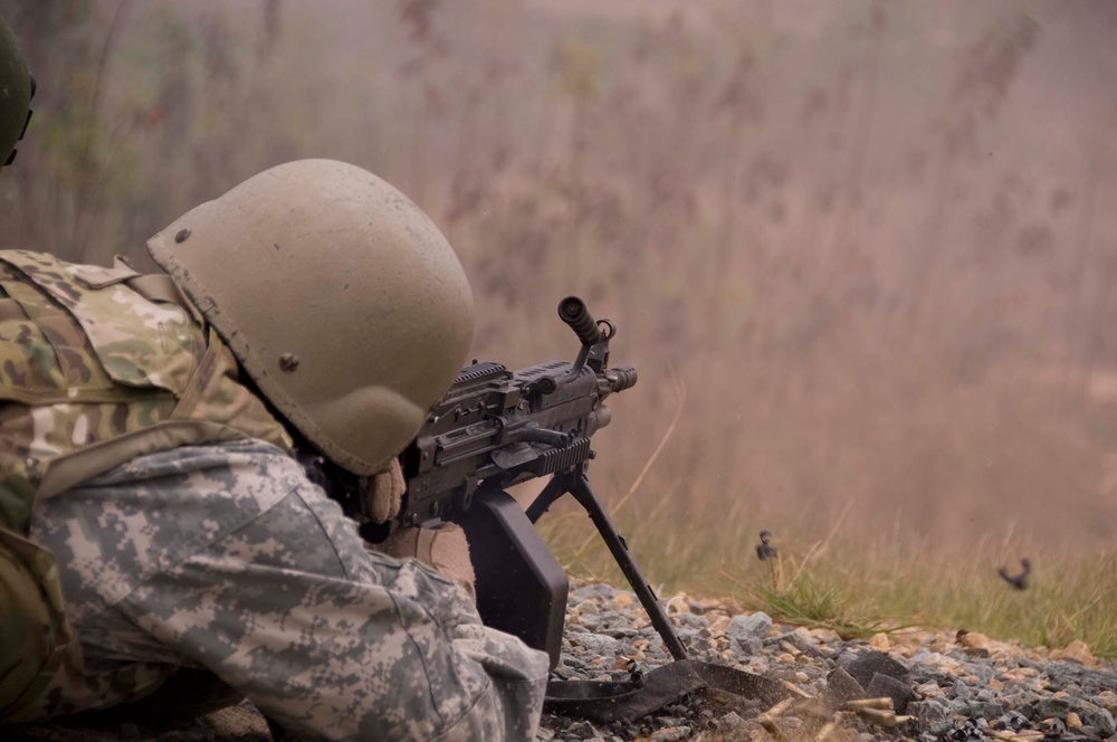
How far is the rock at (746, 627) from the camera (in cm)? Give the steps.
Opposite edges: (726, 627), (772, 626)
Physical size ≈ 15.1 cm
Apparent size = √((772 - 726)² + (627 - 626)²) = 46 px
Focal length ≈ 2410 px
Depth = focal length × physical size / apparent size = 2410 × 15.1 / 46 = 791.1 cm
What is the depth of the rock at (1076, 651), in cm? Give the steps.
Opposite edges: (1051, 651), (1097, 660)
Physical size ≈ 16.8 cm
Apparent size = √((1097 - 1051)² + (660 - 651)²) = 47 px
Depth = focal length × physical size / apparent size = 2410 × 16.8 / 47 = 861.4 cm
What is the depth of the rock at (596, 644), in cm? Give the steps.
Opposite edges: (568, 637), (616, 648)
Physical size ≈ 15.2 cm
Apparent size = √((616 - 568)² + (648 - 637)²) = 49 px
Depth = focal length × physical size / apparent size = 2410 × 15.2 / 49 = 747.6 cm
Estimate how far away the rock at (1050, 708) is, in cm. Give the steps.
Opposite edges: (1034, 708), (1070, 708)
Physical size ≈ 10.2 cm
Apparent size = 1070 - 1034 = 36 px
Depth = focal length × physical size / apparent size = 2410 × 10.2 / 36 = 682.8 cm
